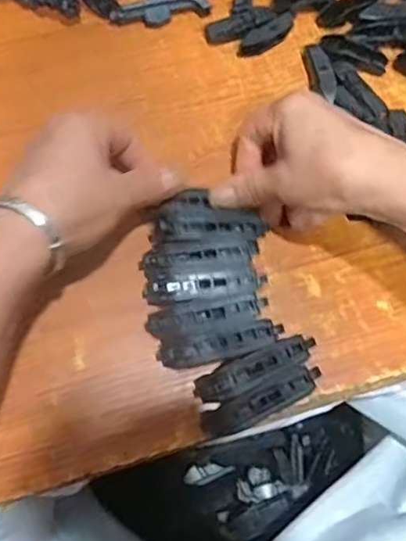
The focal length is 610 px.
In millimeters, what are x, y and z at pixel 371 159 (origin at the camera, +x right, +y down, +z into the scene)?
(91, -60, 329)

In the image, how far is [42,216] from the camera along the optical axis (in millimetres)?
303

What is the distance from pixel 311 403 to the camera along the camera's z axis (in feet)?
1.271

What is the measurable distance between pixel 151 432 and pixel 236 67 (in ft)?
0.879

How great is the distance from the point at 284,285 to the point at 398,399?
140 mm

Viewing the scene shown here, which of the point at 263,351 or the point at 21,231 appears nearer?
the point at 21,231

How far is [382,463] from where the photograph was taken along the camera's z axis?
47.2cm

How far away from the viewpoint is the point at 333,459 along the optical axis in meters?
0.526

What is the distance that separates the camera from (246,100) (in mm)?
442

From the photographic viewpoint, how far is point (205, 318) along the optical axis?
1.251 feet

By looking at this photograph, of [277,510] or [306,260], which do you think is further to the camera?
[277,510]

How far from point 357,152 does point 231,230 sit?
0.333 ft

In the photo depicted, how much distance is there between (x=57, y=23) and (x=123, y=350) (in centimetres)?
25.5

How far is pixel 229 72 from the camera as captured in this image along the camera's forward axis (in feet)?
1.471

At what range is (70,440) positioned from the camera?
375 millimetres

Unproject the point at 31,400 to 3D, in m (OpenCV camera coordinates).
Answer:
(-0.105, 0.079, 0.377)

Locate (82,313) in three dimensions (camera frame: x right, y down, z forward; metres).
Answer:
(-0.077, 0.028, 0.392)

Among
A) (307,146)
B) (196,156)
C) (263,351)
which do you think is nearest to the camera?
(307,146)

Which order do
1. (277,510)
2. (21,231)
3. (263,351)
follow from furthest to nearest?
(277,510) > (263,351) > (21,231)

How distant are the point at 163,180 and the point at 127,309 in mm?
87

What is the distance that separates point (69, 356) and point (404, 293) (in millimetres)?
223

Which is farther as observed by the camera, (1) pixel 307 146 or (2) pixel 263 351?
(2) pixel 263 351

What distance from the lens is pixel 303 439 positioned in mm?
534
